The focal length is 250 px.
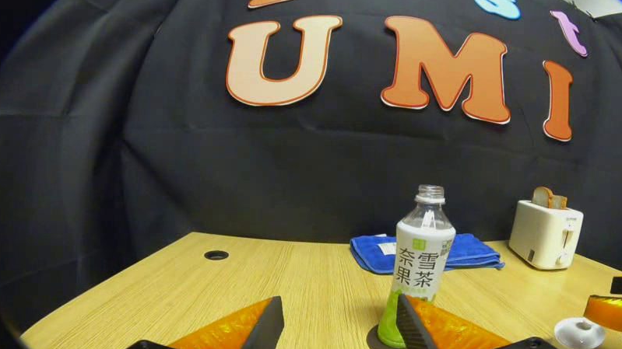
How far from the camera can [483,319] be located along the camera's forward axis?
0.22 metres

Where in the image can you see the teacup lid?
[578, 333]

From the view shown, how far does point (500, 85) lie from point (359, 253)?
2.010ft

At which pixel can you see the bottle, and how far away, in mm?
(423, 260), 181 mm

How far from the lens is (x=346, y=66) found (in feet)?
1.70

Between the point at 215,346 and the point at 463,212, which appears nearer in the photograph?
the point at 215,346

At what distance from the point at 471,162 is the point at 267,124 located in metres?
0.50

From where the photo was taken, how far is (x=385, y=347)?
0.19 meters

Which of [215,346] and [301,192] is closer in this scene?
[215,346]

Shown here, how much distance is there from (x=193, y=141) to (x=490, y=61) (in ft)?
2.63

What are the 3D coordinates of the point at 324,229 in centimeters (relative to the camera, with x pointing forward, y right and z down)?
(56.8, 3.0, 14.7)

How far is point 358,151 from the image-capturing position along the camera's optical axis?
1.756ft

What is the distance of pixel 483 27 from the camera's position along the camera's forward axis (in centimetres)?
45.6

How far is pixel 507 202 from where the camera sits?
528 mm

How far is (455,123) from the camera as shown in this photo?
0.51m

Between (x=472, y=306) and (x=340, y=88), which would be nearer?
(x=472, y=306)

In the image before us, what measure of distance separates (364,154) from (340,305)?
0.36m

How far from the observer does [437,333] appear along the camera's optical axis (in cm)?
8.4

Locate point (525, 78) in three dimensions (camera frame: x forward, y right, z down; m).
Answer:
(0.441, 0.571, -0.322)
